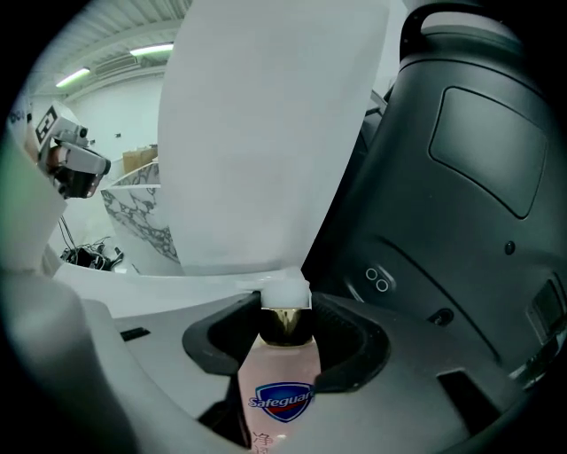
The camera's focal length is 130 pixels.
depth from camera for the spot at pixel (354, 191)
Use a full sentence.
The estimated depth of the spot at pixel (354, 191) from the camera is 9.4 inches.
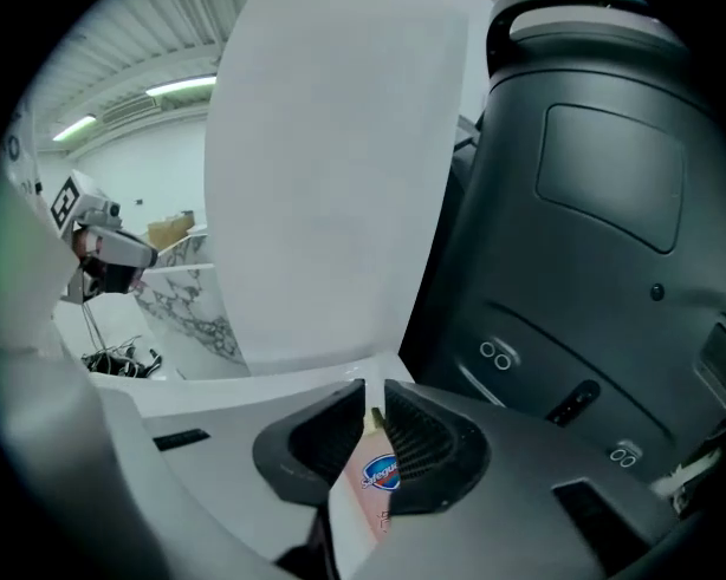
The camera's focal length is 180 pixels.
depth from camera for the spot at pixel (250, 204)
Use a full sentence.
The estimated depth of the spot at pixel (250, 204) from the camera is 5.2 inches.
